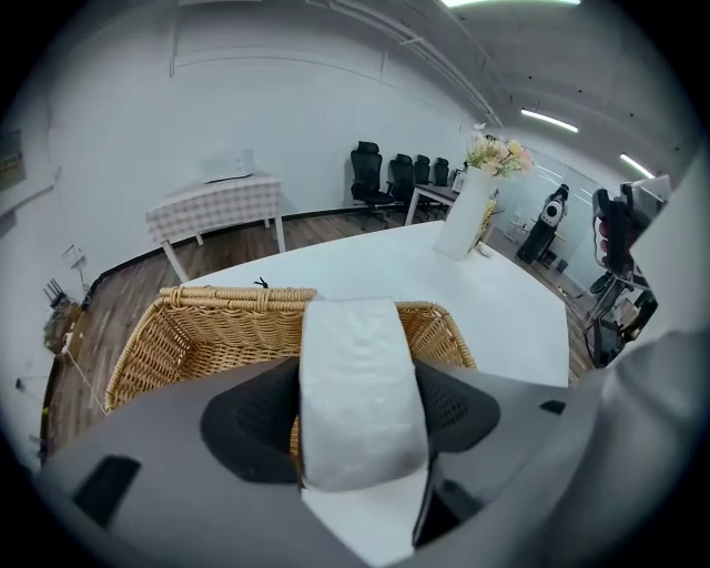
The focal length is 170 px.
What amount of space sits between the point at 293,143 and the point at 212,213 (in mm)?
1439

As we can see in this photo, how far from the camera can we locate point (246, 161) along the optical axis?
1108mm

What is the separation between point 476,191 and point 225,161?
169.4 cm

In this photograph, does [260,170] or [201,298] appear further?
[260,170]

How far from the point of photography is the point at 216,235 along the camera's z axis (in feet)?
5.750

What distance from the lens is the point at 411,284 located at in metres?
0.325

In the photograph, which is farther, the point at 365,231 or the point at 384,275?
the point at 365,231

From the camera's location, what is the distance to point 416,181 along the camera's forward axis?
2.798 m

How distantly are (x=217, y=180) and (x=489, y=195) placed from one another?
70.64 inches

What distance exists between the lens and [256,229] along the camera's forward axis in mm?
1943

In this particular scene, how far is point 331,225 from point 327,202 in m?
0.455

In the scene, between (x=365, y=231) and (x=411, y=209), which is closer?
(x=411, y=209)

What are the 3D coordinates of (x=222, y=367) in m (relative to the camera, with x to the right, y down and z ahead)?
(-0.159, 0.107, 0.157)

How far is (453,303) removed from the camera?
0.298m

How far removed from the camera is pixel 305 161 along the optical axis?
72.58 inches

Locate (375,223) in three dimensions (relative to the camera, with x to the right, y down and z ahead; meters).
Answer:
(0.322, -0.845, 2.427)

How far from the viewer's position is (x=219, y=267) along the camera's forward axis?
1.352m

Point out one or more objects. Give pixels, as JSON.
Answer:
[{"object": "tissues", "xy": [362, 389]}, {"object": "box", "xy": [200, 334]}]
